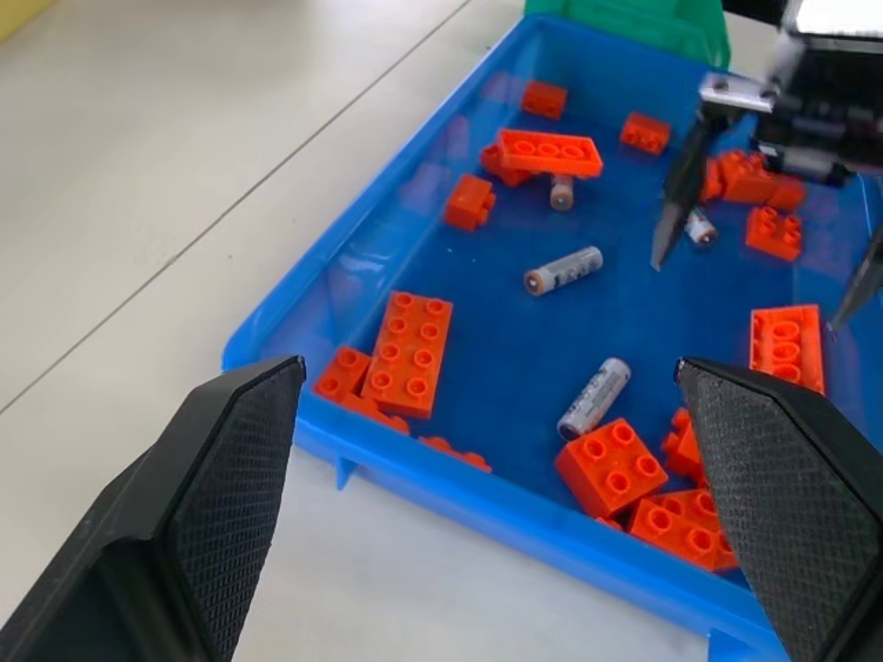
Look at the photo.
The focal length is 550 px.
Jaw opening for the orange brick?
My estimate is 3.4 cm.

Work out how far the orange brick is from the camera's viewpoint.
20.8 cm from the camera.

